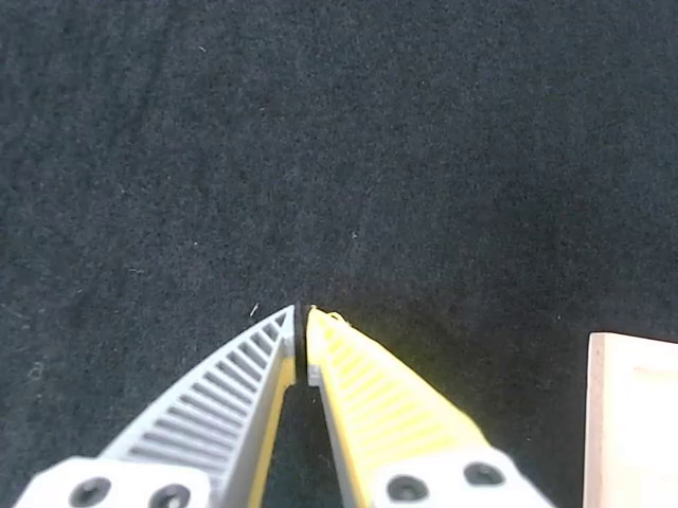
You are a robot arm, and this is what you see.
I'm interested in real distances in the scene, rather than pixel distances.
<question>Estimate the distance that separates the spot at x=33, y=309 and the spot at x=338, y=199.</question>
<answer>4.0 inches.</answer>
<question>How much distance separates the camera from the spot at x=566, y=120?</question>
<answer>7.3 inches.</answer>
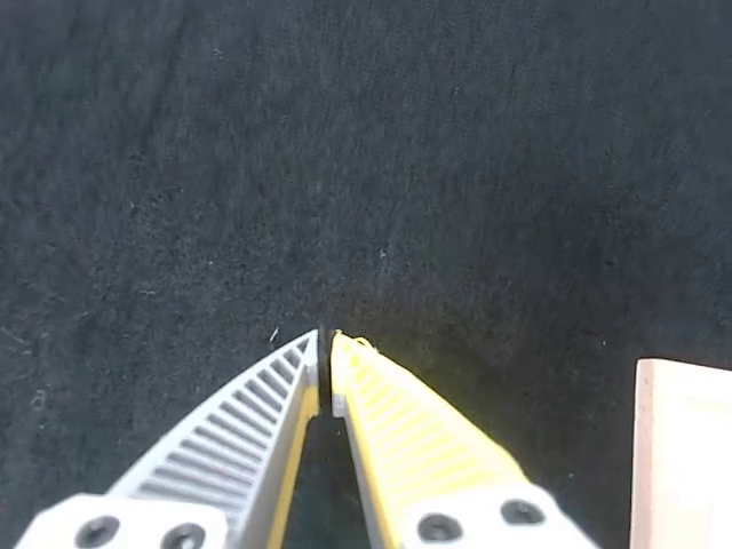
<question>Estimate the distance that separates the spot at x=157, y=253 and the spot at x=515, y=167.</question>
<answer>4.7 inches.</answer>
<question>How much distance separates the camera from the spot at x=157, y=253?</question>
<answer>6.1 inches.</answer>
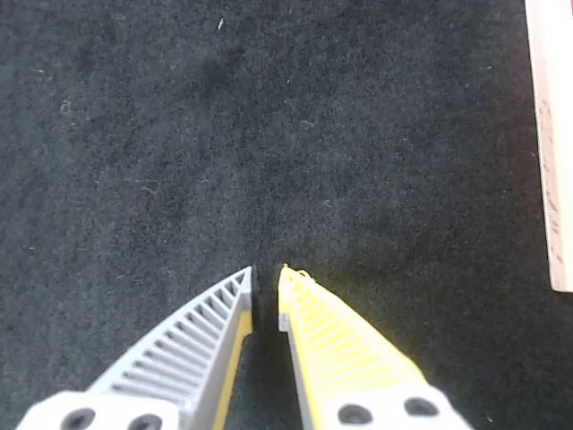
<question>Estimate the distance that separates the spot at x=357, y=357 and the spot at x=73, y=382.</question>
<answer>3.9 inches.</answer>
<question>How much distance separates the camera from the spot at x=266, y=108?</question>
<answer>5.8 inches.</answer>
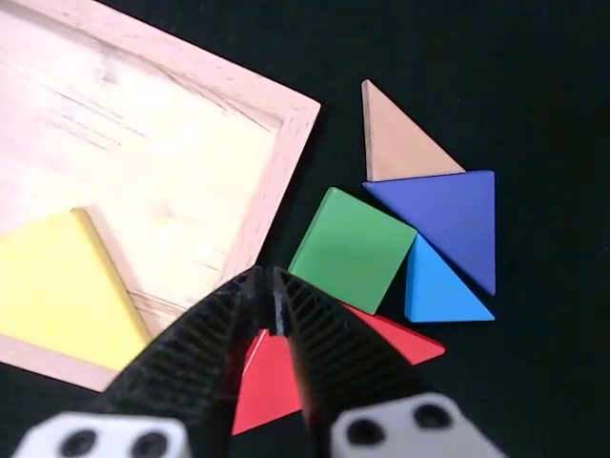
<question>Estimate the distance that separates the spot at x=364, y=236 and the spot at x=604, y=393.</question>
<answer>5.3 inches.</answer>
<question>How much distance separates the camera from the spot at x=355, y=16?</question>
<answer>6.1 inches.</answer>
